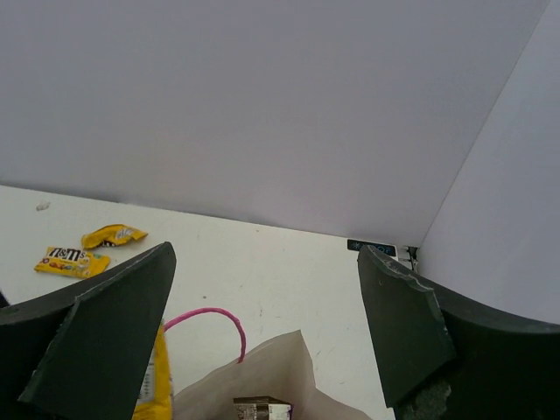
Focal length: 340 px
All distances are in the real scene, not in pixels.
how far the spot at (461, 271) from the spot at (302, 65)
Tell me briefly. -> approx 17.5 in
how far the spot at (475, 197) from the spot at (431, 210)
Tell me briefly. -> approx 5.9 in
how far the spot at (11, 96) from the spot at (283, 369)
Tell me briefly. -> approx 29.7 in
